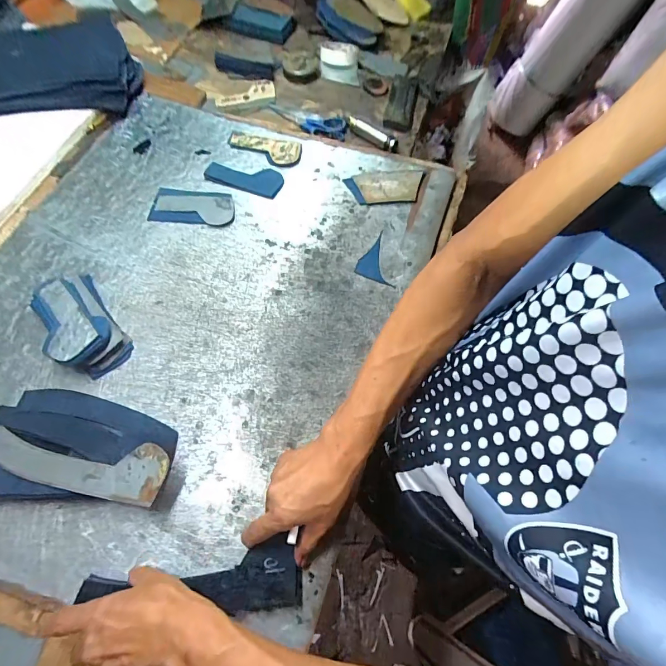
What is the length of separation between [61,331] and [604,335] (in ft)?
1.86

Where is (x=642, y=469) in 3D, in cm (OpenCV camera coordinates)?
(15.2, 6.7, 18.3)

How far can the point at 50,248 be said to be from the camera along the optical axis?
570 mm

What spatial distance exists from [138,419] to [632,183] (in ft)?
1.70

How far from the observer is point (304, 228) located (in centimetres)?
60.4

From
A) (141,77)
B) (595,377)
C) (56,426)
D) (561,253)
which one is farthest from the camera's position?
(141,77)

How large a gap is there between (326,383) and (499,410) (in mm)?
258

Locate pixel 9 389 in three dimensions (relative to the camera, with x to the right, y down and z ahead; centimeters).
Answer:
(-41.9, 7.3, 48.1)

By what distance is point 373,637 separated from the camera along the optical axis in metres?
1.12

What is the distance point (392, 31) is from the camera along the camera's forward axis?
88.7 cm

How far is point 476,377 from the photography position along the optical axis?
0.29m

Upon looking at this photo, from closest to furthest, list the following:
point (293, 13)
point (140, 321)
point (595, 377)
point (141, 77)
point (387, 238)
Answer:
point (595, 377)
point (140, 321)
point (387, 238)
point (141, 77)
point (293, 13)

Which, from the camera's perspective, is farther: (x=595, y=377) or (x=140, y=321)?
(x=140, y=321)

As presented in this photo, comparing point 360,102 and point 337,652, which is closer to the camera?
point 360,102

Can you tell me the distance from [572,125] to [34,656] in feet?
7.51

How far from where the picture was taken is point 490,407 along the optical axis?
287mm

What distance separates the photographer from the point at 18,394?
0.48m

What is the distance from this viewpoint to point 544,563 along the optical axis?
211mm

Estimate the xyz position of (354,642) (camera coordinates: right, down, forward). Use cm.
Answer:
(6.4, 92.3, 110.6)

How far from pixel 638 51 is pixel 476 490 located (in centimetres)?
202.6

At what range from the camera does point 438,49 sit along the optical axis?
0.91 m

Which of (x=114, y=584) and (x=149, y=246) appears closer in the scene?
(x=114, y=584)

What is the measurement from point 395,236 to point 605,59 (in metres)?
1.90
